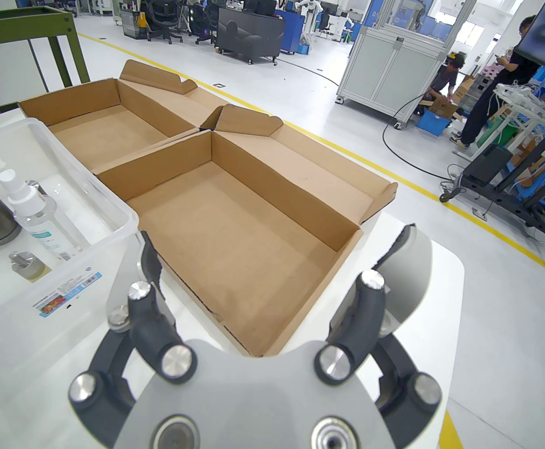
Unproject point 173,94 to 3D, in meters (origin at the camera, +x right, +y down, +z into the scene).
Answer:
(-0.290, -0.381, 0.584)

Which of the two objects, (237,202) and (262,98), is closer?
(237,202)

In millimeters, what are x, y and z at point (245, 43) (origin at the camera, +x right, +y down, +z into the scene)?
(-425, -2800, 3043)

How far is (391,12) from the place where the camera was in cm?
208.6

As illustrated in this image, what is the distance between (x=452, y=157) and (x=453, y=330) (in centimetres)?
279.2

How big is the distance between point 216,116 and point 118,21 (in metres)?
5.629

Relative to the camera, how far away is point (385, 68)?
2292mm

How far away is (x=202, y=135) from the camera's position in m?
0.387

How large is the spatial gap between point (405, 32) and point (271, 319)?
10.228 feet

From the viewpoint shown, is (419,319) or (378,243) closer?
(419,319)

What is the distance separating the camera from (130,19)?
2.970 m

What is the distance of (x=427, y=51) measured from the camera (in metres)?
1.983

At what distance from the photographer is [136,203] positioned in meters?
0.345

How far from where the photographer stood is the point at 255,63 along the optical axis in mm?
3361

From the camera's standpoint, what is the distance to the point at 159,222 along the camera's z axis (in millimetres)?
330

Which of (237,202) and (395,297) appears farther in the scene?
(237,202)

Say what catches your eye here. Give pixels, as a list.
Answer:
- spray bottle (30, 213)
- small clear bottle (27, 264)

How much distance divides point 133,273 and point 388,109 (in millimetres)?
3063
